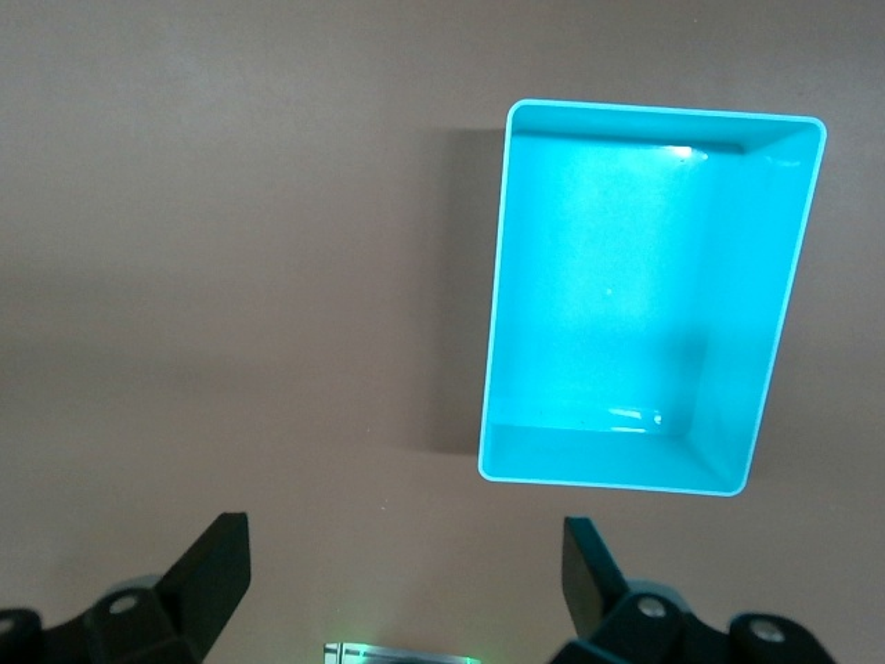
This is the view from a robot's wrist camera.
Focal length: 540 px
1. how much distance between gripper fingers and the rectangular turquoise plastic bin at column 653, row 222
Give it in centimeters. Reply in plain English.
I'd put it at 44.2 cm.
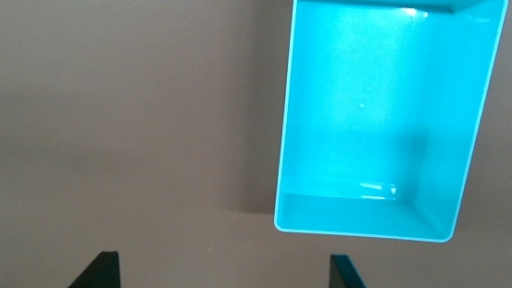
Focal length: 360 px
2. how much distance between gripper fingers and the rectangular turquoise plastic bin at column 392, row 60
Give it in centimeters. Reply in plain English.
I'd put it at 44.3 cm.
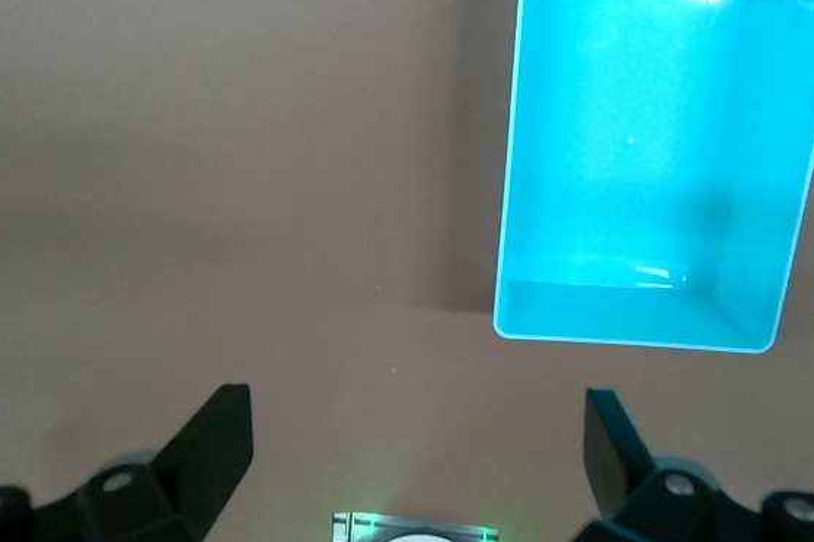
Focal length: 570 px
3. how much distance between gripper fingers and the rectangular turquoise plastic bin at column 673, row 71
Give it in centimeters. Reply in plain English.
I'd put it at 44.7 cm.
